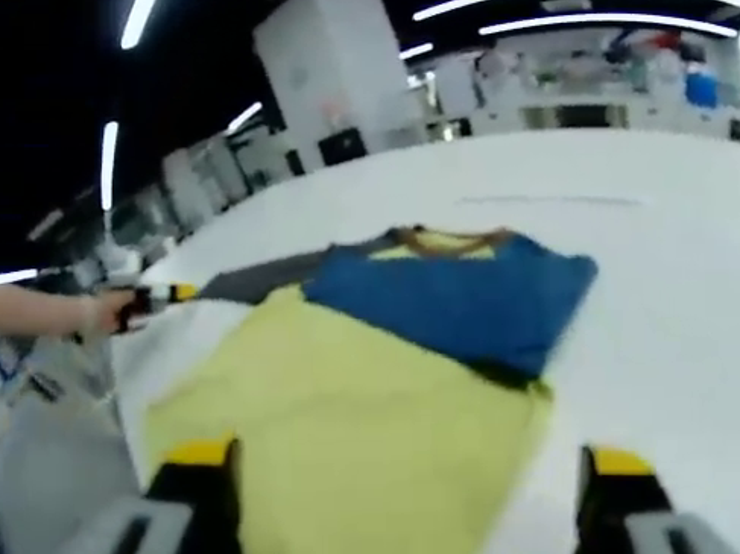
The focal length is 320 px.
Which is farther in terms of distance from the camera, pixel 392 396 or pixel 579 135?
pixel 579 135

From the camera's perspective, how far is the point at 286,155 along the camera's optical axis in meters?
3.453

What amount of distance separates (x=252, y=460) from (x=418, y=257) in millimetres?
269

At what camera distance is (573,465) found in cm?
12.1

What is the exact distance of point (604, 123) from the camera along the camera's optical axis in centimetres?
218.7

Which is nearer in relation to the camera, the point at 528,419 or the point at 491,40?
the point at 528,419

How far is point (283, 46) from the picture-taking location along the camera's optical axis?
254.2cm

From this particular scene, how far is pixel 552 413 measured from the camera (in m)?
0.154

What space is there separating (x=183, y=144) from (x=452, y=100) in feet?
15.030

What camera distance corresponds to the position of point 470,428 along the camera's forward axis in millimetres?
165

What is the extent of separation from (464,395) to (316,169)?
3310mm

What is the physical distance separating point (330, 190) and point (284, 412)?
799 mm

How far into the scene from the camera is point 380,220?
0.540 meters

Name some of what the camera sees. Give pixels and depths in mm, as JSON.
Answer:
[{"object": "brown collar", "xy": [442, 239], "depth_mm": 386}, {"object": "white pillar", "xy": [336, 64], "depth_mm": 2397}, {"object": "yellow template", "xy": [359, 421], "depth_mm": 202}]

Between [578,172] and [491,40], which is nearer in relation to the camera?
[578,172]

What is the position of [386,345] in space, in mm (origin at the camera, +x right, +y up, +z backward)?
(14, -57, -260)

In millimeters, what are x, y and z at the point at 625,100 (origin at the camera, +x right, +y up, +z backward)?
(1624, 1218, -1354)

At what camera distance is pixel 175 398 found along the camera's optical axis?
308 mm
